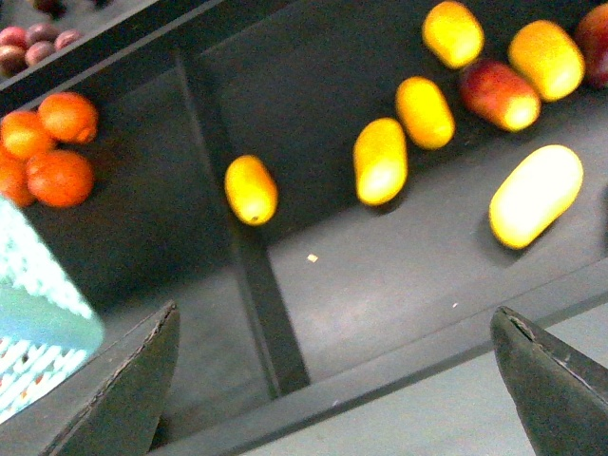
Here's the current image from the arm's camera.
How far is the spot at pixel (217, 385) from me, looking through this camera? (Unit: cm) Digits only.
45.0
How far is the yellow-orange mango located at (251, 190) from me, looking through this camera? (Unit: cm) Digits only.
51.3
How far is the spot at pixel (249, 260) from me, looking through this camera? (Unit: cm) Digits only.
48.6
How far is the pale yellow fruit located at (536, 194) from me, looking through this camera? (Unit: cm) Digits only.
38.7
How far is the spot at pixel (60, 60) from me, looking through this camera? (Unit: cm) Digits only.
73.5
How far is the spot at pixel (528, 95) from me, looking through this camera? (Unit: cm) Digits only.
43.7
